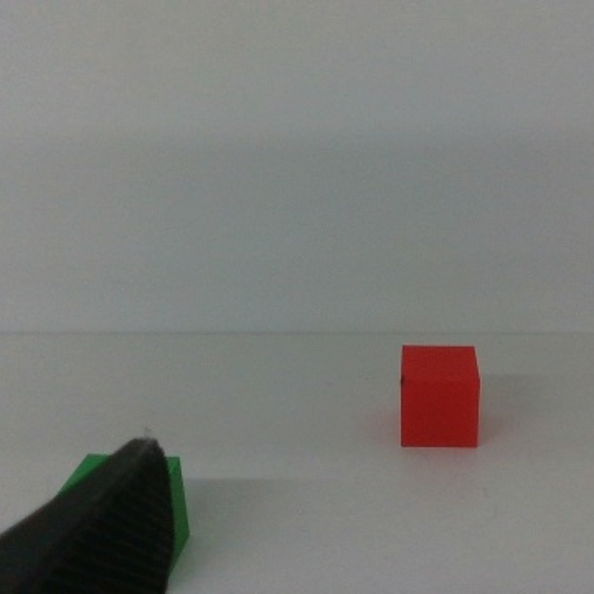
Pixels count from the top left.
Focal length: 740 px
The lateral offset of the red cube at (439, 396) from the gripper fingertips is 44 millimetres to the right.
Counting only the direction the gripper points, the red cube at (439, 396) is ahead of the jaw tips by 318 millimetres.
